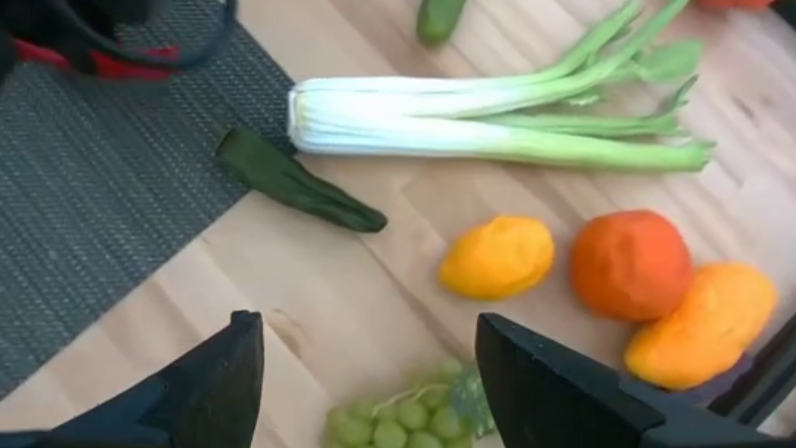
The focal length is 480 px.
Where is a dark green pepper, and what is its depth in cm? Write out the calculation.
Pixel: (291, 179)
Endpoints: (221, 140), (366, 231)
Span in the image = √((366 − 221)² + (231 − 140)²) = 171 px
True span ≈ 12.1 cm
Distance = focal length × true span / span in the image = 480 × 12.1 / 171 = 34.0 cm
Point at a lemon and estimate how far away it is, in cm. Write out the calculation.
Pixel: (498, 258)
Endpoints: (440, 283), (551, 236)
Span in the image = √((551 − 440)² + (283 − 236)²) = 121 px
True span ≈ 8.0 cm
Distance = focal length × true span / span in the image = 480 × 8.0 / 121 = 31.7 cm
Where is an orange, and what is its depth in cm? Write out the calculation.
Pixel: (631, 263)
Endpoints: (631, 210), (631, 323)
Span in the image = 323 − 210 = 113 px
True span ≈ 7.5 cm
Distance = focal length × true span / span in the image = 480 × 7.5 / 113 = 31.9 cm
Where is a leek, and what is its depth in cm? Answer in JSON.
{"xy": [483, 120], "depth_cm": 35.5}
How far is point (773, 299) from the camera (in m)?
0.326
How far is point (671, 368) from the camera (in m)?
0.312
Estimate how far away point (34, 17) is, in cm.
24.9
